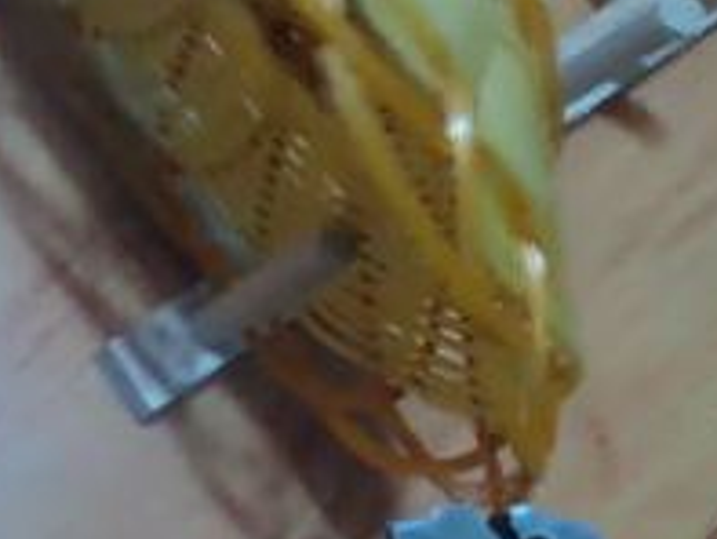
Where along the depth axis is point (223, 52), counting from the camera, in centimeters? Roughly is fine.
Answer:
34 centimeters.
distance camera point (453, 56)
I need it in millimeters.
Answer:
202 millimeters.
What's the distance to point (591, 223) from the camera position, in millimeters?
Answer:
430 millimeters.
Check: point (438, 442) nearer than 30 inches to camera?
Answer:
Yes.
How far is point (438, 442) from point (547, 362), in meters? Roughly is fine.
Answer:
0.18 meters.
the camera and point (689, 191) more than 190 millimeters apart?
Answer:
Yes.
